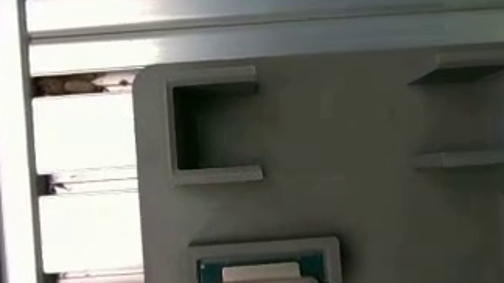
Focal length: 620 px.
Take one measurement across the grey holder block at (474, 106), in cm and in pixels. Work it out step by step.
True size: about 3.8 cm
Opposite edges: (470, 52), (479, 164)
Size in the image = sqrt((479 - 470)^2 + (164 - 52)^2) = 112 px
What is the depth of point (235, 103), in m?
0.243
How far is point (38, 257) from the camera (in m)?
0.248
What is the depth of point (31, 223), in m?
0.248
